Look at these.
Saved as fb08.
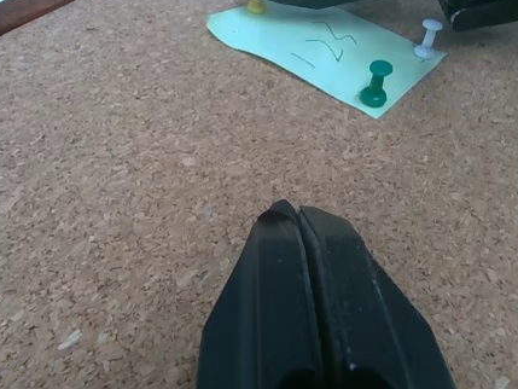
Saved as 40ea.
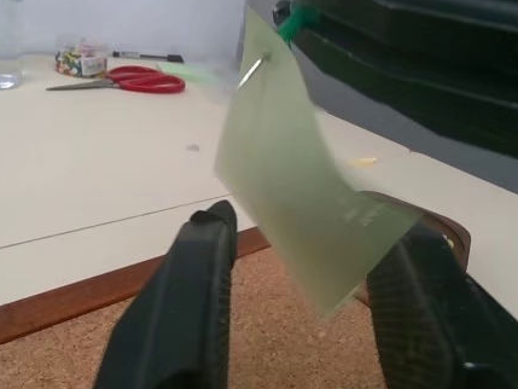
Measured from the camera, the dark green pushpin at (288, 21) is 8.7 centimetres away.
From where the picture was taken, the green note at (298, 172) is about 8.8 centimetres away.
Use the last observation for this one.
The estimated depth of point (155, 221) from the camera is 29.4 centimetres.
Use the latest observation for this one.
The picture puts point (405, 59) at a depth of 7.1 centimetres.
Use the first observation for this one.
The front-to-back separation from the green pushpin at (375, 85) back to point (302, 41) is 2.9 centimetres.
